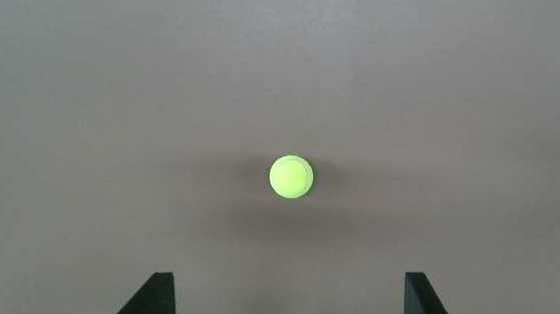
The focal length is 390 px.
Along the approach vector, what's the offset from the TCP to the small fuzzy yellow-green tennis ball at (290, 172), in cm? 40.5
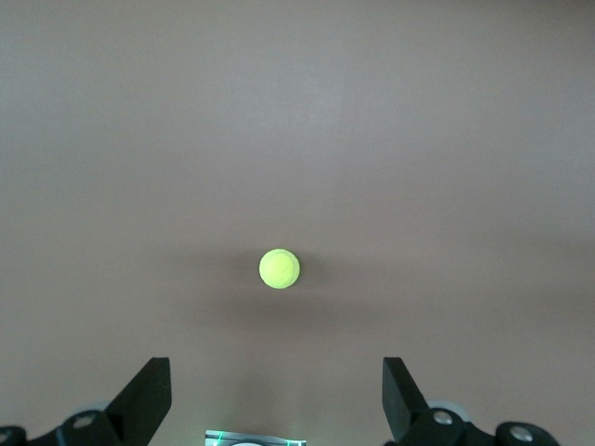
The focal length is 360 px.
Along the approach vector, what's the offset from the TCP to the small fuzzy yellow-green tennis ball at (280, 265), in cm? 40.5
